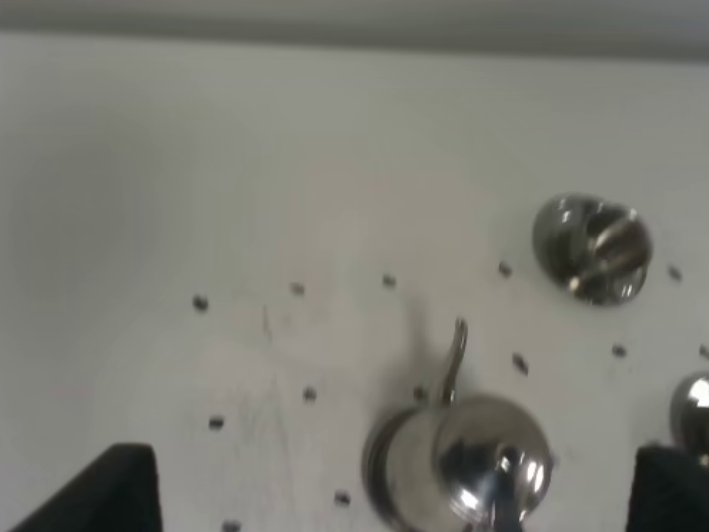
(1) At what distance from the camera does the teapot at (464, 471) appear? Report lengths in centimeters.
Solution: Roughly 46.8 cm.
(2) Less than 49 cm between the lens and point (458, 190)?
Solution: nope
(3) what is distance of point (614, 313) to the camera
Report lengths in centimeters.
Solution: Estimated at 66.3 cm.
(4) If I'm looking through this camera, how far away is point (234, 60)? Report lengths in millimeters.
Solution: It's 650 mm away.
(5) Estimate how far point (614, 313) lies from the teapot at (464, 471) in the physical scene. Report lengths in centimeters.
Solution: Around 25.1 cm.
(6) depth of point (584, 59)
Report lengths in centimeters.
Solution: It's roughly 76.4 cm from the lens.
